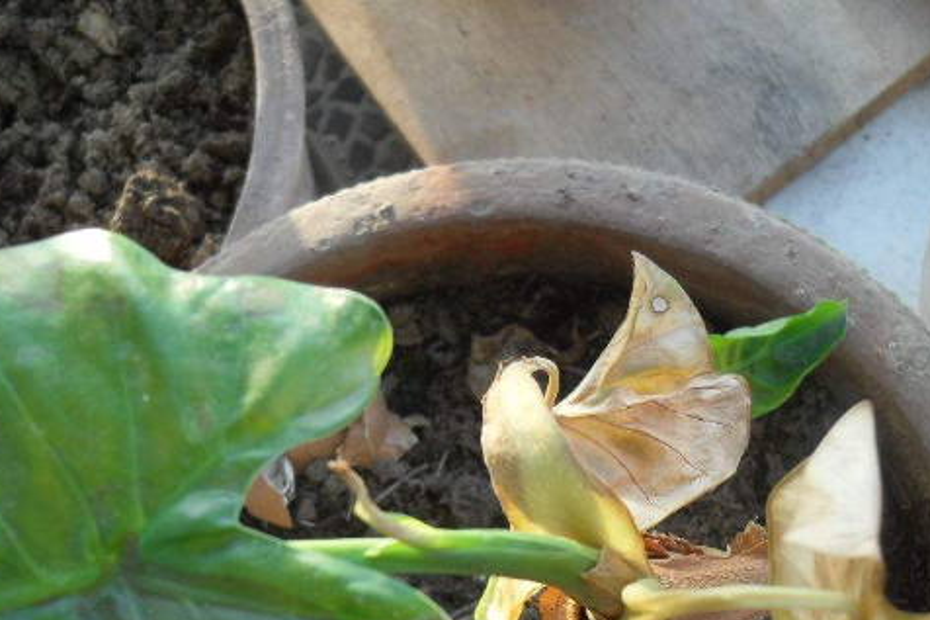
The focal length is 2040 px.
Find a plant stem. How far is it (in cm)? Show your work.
Location: (477, 560)
Endpoints: (294, 544), (618, 607)
Span in the image = √((618 − 294)² + (607 − 544)²) = 330 px
Actual span ≈ 6.8 cm
Distance from the camera = focal length × actual span / span in the image = 2040 × 6.8 / 330 = 42.0 cm
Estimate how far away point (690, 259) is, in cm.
55.8
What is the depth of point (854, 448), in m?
0.376
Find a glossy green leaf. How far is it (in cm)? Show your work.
Location: (780, 353)
Endpoints: (725, 372), (846, 315)
Span in the image = √((846 − 725)² + (372 − 315)²) = 134 px
Actual span ≈ 3.3 cm
Distance from the camera = focal length × actual span / span in the image = 2040 × 3.3 / 134 = 50.2 cm
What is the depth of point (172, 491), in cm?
41.6
